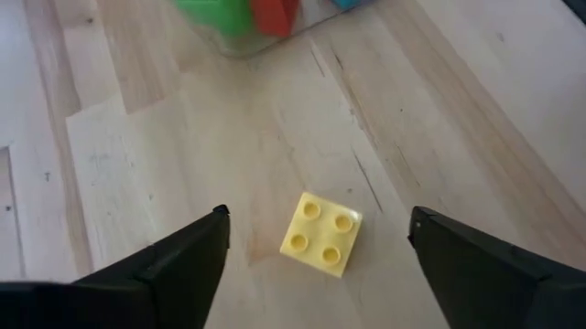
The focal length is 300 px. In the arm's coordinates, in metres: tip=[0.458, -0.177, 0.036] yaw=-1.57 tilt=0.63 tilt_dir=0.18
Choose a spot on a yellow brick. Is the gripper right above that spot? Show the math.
Yellow brick: at (322, 232)
Where the gripper would land: (326, 225)
Gap right in the image ≈ -0.002 m
Gap up in the image ≈ -0.003 m
Image right, in the arm's axes = (cos(yaw), sin(yaw)) = (cos(-1.57), sin(-1.57)) = (0.001, -1.000)
Image up, in the arm's axes = (-sin(yaw), cos(yaw)) = (1.000, 0.001)
Move = gap right × image right + gap up × image up = -0.002 × (0.001, -1.000) + (-0.003) × (1.000, 0.001) = (-0.003, 0.002) m
New position = tip + move = (0.458, -0.177) + (-0.003, 0.002) = (0.455, -0.175) m
Distance to move = √((-0.003)² + 0.002²) = 0.004 m
Lined up (within 0.02 m)? 0.004 < 0.02, so yes
